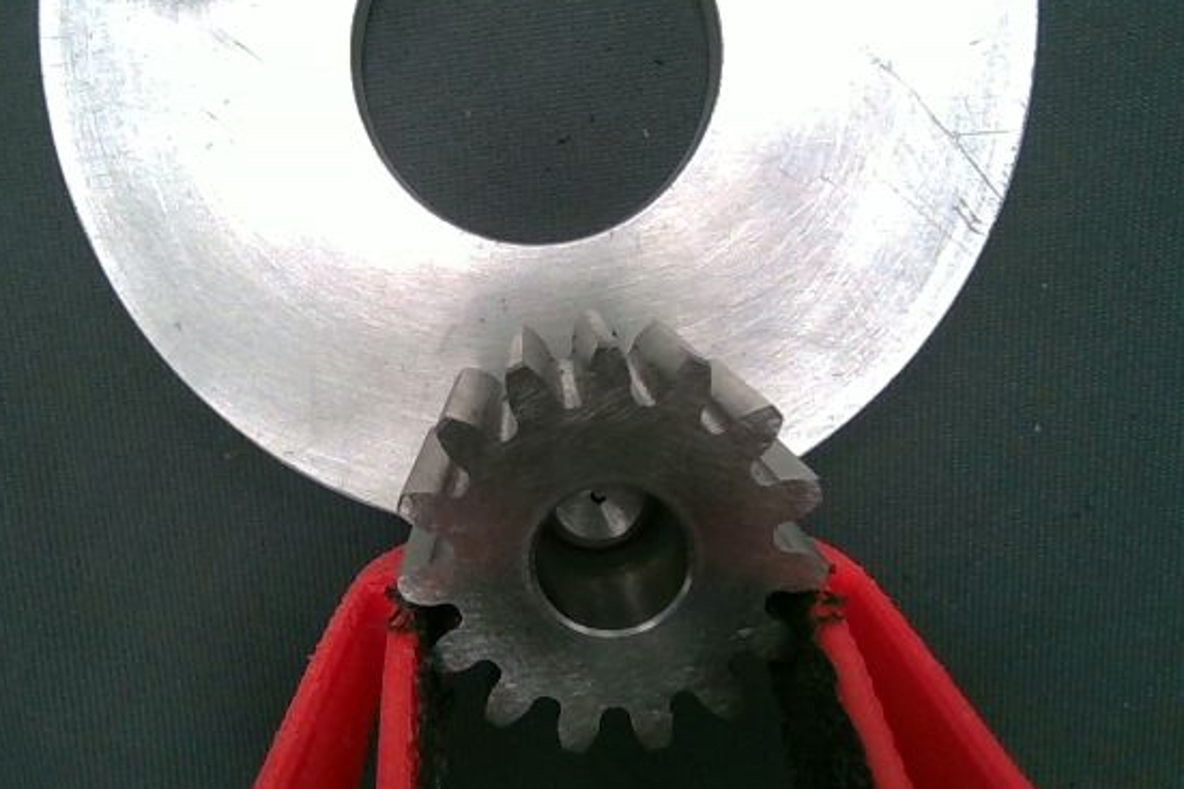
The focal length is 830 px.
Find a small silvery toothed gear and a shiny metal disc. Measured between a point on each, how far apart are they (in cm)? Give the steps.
Small silvery toothed gear: at (572, 594), depth ≈ 8.2 cm
Shiny metal disc: at (815, 235), depth ≈ 11.8 cm
Offset in the image plane ≈ 5.5 cm
Depth offset = 11.8 - 8.2 = 3.6 cm
Distance = sqrt(offset in the image plane^2 + depth offset^2) = sqrt(5.5^2 + 3.6^2) = 6.6 cm
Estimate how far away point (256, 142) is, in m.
0.115
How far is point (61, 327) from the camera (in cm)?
12.7
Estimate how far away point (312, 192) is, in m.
0.117
